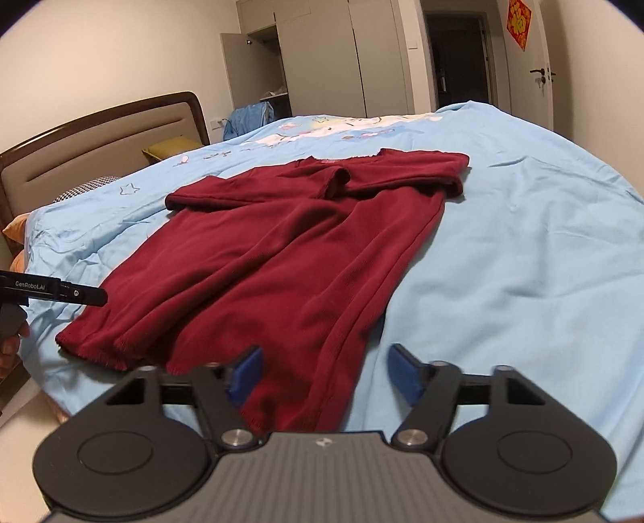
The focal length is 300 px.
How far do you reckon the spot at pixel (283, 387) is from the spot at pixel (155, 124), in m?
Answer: 2.364 m
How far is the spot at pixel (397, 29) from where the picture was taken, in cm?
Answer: 209.0 cm
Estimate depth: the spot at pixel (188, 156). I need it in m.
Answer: 1.215 m
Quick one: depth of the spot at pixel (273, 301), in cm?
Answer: 20.2 cm
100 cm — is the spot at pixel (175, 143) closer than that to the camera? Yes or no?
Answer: no
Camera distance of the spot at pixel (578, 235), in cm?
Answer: 20.9 cm
